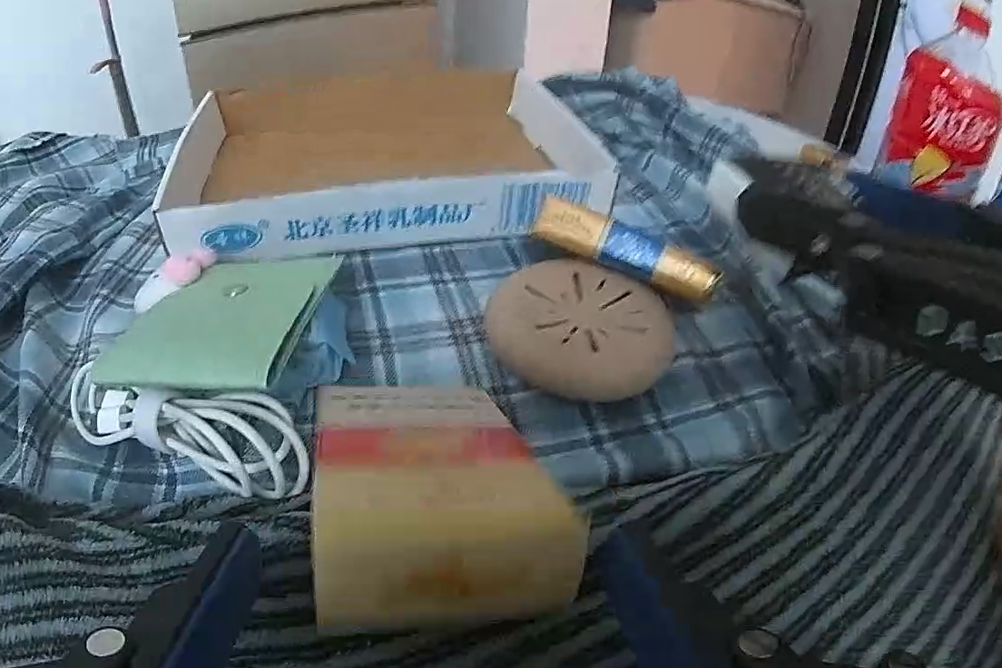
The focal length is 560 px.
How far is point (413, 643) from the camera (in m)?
0.128
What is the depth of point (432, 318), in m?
0.249
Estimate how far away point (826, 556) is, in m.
0.131
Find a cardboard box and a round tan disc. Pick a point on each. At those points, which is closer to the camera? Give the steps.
Cardboard box: pixel (440, 520), depth ≈ 11.0 cm
Round tan disc: pixel (576, 328), depth ≈ 22.0 cm
Depths: 11.0 < 22.0
Answer: cardboard box
